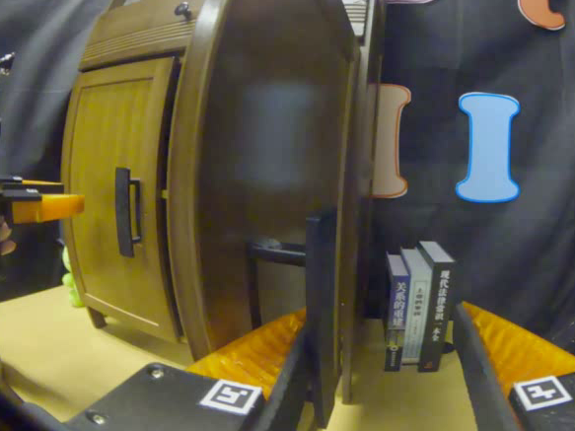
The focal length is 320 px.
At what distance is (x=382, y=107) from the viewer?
677 mm

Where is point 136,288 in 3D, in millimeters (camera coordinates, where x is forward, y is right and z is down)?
(477, -260, 139)

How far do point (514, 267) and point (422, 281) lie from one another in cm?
37.1

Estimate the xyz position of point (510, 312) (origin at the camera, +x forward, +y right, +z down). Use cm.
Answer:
(65.4, 55.9, 32.0)

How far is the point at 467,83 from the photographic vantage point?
596 mm

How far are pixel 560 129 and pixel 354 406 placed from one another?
2.719 feet

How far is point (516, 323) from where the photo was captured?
0.654 meters

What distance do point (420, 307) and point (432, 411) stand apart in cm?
22.2

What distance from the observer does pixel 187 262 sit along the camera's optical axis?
13.9 centimetres

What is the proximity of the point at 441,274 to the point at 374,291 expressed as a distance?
0.919 ft

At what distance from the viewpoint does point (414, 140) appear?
670mm

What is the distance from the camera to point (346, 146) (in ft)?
1.084

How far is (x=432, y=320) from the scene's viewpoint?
0.482 meters

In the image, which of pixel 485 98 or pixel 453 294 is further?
pixel 485 98

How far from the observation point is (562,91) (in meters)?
0.502

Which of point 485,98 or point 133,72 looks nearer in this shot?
point 133,72

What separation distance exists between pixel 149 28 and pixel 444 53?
0.658 meters

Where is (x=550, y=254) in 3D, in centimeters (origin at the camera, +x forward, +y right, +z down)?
(58.3, 63.6, 13.9)

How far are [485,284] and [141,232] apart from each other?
0.761 metres

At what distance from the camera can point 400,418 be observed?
0.398 m

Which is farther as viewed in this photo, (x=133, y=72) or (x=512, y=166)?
(x=512, y=166)
